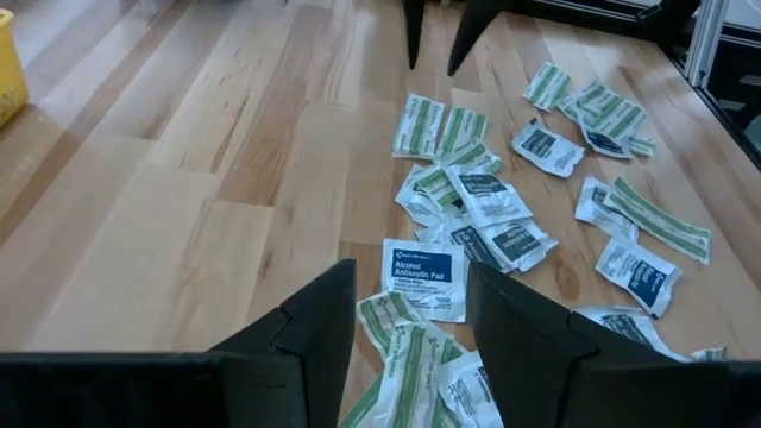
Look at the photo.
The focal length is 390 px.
Query: Does the pale green-striped strip packet at <687, 238> come before or after the image centre in a left-to-right scan?
Result: after
Query: If this photo were placed immediately to the right of another photo, would the white antiseptic pad packet at <630, 266> be closer to the join than to this photo's outer edge?
Result: no
